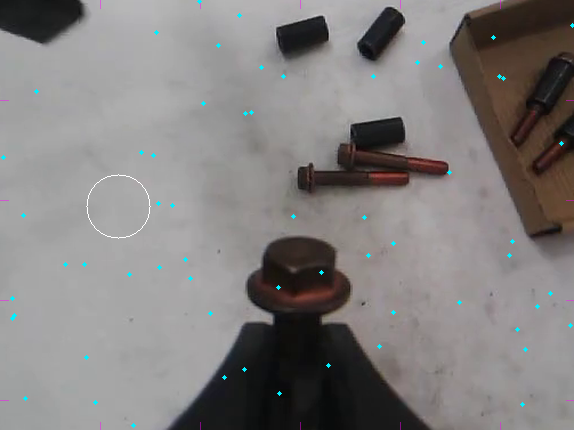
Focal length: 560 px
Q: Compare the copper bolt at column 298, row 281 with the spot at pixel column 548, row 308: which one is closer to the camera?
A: The copper bolt at column 298, row 281
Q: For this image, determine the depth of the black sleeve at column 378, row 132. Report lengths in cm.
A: Roughly 36.5 cm
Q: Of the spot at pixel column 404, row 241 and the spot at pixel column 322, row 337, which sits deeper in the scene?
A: The spot at pixel column 404, row 241
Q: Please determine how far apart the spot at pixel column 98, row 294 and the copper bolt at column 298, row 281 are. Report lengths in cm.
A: Roughly 29.1 cm
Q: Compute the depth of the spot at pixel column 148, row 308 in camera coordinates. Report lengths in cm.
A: Roughly 35.9 cm
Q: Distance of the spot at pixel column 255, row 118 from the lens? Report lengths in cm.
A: Roughly 38.3 cm
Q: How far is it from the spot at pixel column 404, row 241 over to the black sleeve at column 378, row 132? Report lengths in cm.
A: Roughly 7.3 cm
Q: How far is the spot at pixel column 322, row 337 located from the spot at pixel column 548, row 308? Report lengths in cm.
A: Roughly 29.8 cm
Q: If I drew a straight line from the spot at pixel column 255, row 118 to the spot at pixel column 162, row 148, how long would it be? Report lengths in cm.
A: Roughly 6.6 cm
